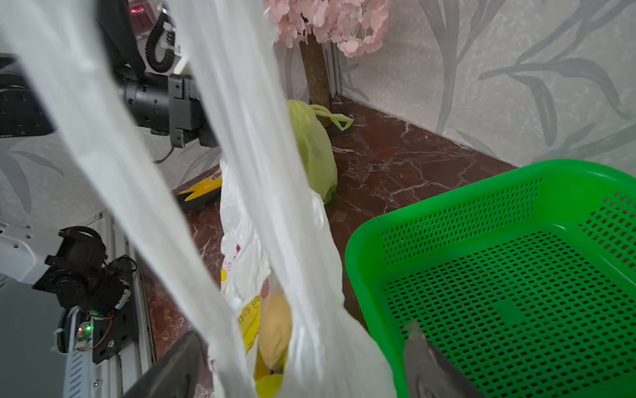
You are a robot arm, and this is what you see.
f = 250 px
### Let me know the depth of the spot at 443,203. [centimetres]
37.2

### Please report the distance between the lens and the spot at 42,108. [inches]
8.7

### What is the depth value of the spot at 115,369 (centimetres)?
37.8

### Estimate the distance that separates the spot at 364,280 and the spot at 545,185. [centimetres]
30.0

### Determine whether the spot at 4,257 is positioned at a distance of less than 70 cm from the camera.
yes

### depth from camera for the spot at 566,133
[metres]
0.463

